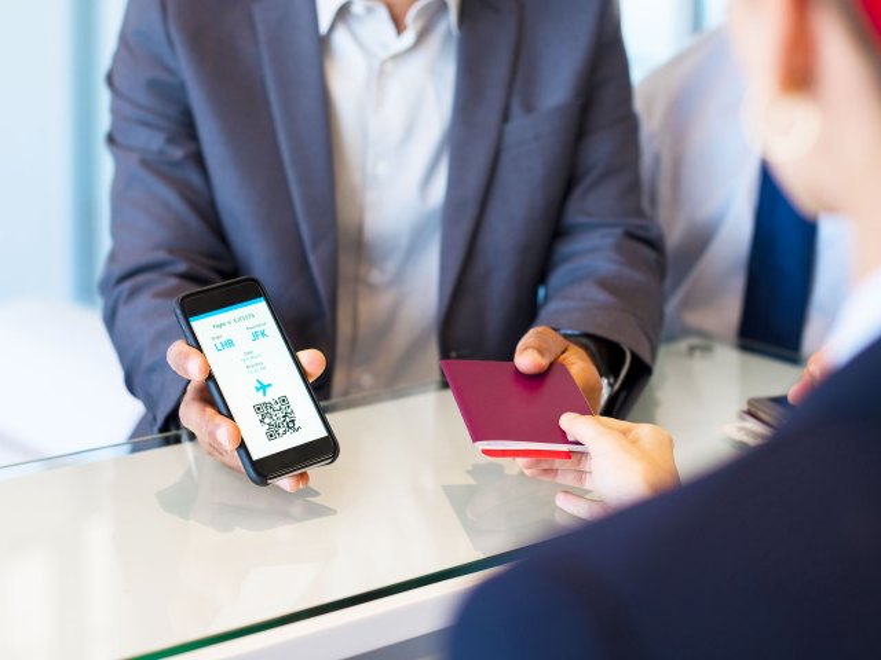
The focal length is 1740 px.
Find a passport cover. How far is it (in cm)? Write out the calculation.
Pixel: (515, 407)
Opposite edges: (443, 374), (585, 448)
Apparent span = √((585 − 443)² + (448 − 374)²) = 160 px
Physical span ≈ 10.7 cm
Depth = focal length × physical span ÷ apparent span = 1740 × 10.7 ÷ 160 = 116.4 cm
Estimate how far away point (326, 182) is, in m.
1.461
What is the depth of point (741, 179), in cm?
172.3
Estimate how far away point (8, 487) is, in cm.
115.3
